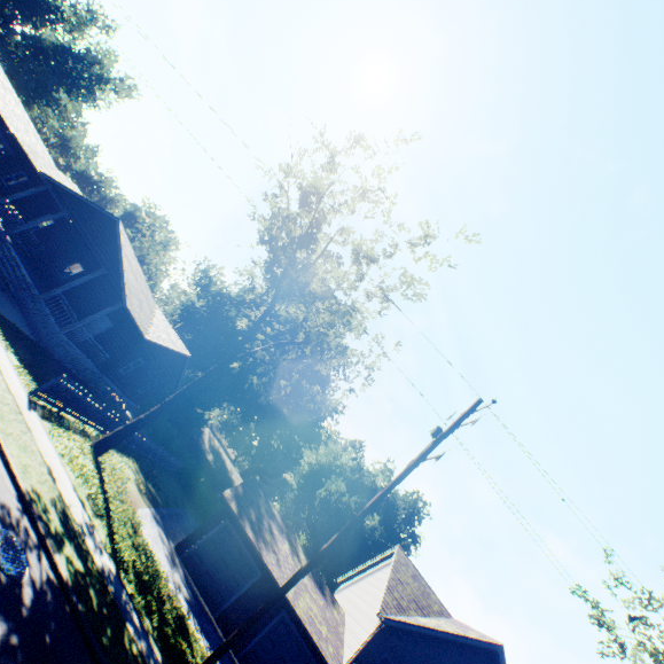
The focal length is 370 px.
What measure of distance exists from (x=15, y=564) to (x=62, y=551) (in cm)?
186

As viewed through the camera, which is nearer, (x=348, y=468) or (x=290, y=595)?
(x=290, y=595)

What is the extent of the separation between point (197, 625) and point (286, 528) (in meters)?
10.0

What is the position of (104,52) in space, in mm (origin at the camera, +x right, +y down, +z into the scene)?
(-47751, -58726, 73680)

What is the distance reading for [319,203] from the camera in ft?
63.7

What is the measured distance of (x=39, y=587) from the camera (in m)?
7.42

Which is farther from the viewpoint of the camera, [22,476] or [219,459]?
[219,459]

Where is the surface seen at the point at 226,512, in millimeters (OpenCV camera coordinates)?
(-6136, 10341, 21234)

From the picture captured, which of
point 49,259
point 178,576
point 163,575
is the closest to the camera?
point 163,575

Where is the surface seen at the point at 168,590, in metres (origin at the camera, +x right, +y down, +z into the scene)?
(-6.68, 10.42, 14.92)

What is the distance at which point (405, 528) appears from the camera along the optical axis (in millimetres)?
62525

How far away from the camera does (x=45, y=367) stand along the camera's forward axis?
16.9 meters

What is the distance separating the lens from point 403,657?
66.3 ft

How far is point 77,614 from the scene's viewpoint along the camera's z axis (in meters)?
8.03

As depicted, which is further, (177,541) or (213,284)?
(213,284)

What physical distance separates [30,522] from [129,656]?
13.2 ft

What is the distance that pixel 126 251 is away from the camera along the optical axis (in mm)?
21799

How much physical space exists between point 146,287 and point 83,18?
86.5 m

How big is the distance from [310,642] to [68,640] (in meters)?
16.4

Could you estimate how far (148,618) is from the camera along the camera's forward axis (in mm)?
11534

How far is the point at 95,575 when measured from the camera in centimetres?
968

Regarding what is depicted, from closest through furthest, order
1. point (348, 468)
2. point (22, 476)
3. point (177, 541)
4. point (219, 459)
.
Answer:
1. point (22, 476)
2. point (177, 541)
3. point (219, 459)
4. point (348, 468)

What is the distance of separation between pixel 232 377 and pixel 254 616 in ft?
122
